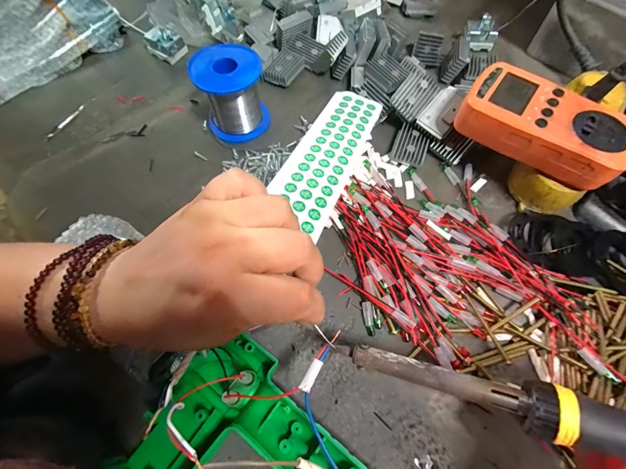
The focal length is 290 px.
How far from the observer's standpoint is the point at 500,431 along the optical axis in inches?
8.16

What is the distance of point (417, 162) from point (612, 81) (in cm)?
18.4

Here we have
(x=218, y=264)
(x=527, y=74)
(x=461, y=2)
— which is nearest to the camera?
(x=218, y=264)

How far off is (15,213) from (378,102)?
1.195 feet

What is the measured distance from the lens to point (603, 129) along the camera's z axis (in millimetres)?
229

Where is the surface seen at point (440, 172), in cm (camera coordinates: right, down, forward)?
(13.0, -6.3, 30.0)

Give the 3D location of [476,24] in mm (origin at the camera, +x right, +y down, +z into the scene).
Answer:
(208, -268, 374)

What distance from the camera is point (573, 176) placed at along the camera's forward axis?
0.776 ft

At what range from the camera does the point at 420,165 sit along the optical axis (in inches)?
11.69

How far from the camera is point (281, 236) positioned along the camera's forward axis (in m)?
0.150

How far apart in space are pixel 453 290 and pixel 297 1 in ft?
1.208

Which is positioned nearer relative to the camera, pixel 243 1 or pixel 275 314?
pixel 275 314

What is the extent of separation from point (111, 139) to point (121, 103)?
5.5 centimetres

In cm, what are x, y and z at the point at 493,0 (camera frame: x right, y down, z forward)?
(27.6, -35.7, 44.7)

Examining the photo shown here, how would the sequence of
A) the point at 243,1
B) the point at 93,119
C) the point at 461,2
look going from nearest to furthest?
the point at 93,119 → the point at 243,1 → the point at 461,2

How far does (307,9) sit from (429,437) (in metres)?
0.450

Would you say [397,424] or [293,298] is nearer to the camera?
[293,298]

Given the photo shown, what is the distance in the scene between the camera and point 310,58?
0.349 m

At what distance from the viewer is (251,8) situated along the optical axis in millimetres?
379

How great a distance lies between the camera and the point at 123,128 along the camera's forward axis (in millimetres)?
309

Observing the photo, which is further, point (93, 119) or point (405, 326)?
point (93, 119)

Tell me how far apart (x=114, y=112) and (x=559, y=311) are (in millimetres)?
465

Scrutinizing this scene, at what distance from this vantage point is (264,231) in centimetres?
15.0
